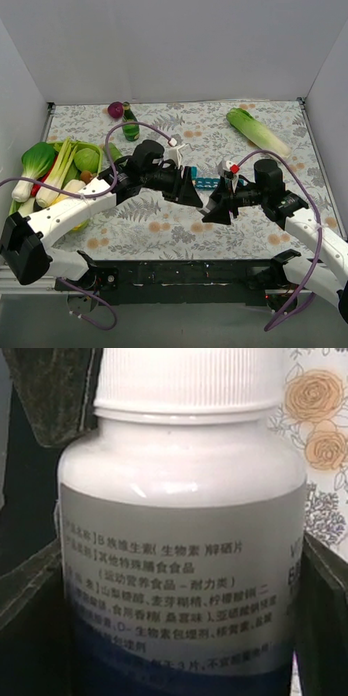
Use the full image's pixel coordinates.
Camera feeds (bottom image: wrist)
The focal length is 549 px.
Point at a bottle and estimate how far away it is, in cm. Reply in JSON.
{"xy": [181, 521], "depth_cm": 9.0}
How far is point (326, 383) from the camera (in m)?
0.36
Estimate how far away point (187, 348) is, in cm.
9.1
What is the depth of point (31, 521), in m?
0.40
